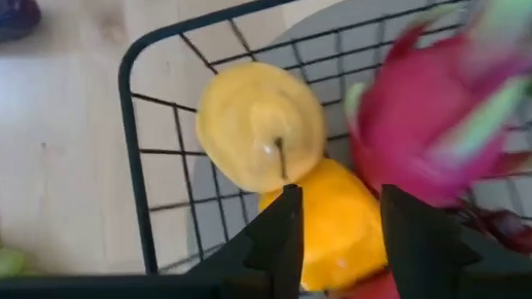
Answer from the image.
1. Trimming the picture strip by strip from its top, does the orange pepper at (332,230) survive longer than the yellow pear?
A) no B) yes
B
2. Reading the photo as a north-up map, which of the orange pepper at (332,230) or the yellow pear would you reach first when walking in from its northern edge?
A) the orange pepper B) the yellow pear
B
